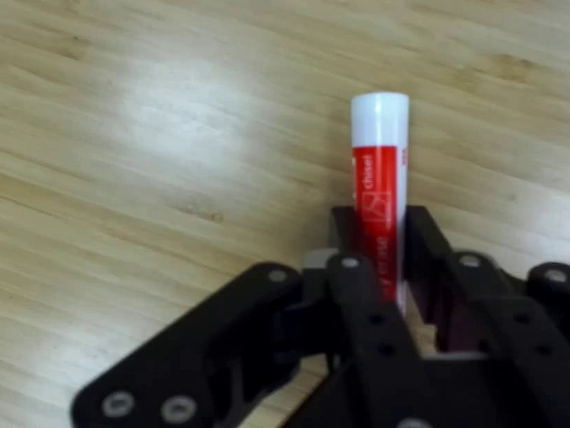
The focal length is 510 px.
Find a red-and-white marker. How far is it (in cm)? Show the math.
Position in the image: (378, 171)
Endpoints: (355, 203), (405, 203)
Span in pixels = 405 - 355 = 50 px
Actual span ≈ 1.6 cm
Distance = focal length × actual span / span in pixels = 510 × 1.6 / 50 = 16.3 cm
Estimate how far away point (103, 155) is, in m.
0.178
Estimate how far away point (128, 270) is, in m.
0.178
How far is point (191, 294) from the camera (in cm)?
17.8
